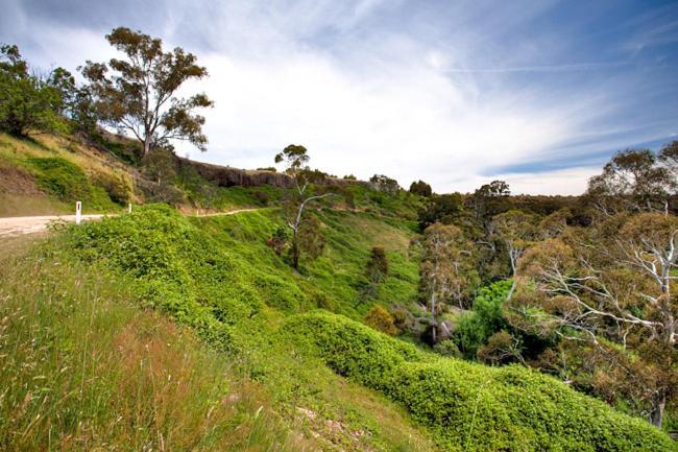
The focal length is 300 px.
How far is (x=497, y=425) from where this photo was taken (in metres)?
8.02

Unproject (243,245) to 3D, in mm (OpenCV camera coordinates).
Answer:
(-7029, 1460, 22391)

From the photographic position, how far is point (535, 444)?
785 centimetres

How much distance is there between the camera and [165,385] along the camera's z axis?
2.38 meters

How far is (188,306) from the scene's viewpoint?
6684mm

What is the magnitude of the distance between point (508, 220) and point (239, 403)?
1422 inches

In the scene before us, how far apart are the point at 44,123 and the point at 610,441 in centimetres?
2847

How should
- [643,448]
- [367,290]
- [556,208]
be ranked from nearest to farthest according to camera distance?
[643,448]
[367,290]
[556,208]

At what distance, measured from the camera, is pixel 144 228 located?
9359 millimetres

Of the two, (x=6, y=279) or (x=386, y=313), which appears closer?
(x=6, y=279)

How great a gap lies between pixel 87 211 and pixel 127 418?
18.3m

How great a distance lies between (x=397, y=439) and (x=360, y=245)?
110ft

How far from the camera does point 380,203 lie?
6116 cm

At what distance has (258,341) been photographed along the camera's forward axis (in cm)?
849

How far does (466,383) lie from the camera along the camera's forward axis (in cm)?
899

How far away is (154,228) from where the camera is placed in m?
9.77

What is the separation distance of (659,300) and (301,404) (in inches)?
496

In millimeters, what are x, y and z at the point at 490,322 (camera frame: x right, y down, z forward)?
(10202, 6451, 20438)

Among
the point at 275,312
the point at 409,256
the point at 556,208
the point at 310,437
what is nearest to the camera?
the point at 310,437

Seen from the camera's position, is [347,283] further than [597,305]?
Yes

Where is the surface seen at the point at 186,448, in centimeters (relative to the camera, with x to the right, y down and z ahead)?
(-102, 148, 203)

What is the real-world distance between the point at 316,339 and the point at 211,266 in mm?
4592

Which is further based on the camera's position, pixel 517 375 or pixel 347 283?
pixel 347 283
